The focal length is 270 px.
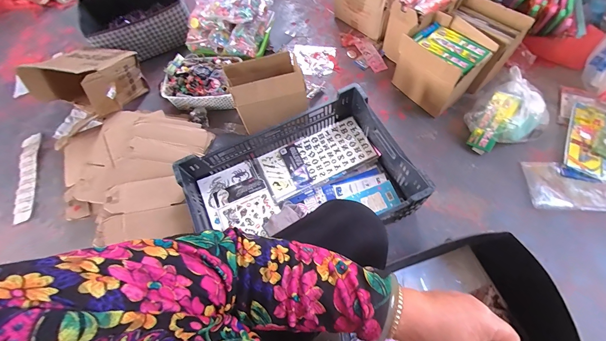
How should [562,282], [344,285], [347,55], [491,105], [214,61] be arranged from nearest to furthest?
1. [344,285]
2. [562,282]
3. [491,105]
4. [214,61]
5. [347,55]

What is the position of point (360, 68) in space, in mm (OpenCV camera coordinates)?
(232, -411, 1100)

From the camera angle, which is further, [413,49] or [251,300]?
[413,49]

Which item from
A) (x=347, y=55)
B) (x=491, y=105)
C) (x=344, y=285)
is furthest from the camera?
(x=347, y=55)

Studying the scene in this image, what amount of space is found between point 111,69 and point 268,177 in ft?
2.341

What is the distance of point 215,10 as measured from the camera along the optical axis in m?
0.980

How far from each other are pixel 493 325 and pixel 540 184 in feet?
2.638

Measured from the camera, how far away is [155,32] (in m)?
1.147

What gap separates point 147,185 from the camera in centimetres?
86.2

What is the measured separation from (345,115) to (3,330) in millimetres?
891

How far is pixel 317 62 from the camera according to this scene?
1.143 metres

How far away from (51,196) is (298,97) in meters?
1.004

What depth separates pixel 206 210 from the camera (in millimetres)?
830

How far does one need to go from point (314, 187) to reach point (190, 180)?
1.260 feet

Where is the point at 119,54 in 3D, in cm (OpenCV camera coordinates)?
(-72.0, -45.3, 106.1)

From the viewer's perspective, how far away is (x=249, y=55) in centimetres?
105.1

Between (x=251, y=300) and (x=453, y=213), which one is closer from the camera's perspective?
(x=251, y=300)

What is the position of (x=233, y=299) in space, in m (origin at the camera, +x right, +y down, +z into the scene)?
(-0.076, 0.140, 0.295)

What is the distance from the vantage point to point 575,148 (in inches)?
33.90

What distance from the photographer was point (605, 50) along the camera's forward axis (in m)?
0.931

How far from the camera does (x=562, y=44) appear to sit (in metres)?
0.986

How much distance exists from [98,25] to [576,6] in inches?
69.10

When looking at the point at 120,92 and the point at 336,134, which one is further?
the point at 120,92
